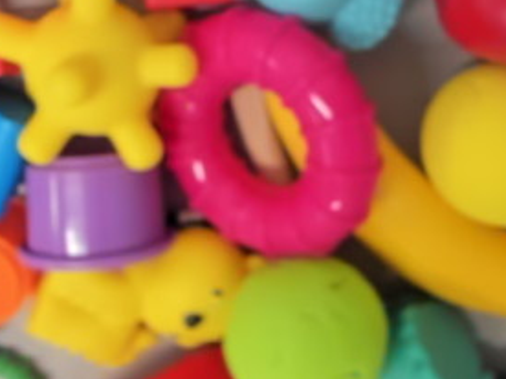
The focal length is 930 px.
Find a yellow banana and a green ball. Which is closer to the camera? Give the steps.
Yellow banana: at (488, 270), depth: about 35.2 cm
Green ball: at (308, 324), depth: about 32.0 cm
Depths: 32.0 < 35.2
Closer to the camera: green ball
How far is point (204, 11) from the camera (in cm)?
35.3
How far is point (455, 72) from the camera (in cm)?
36.2
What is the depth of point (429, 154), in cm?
34.0
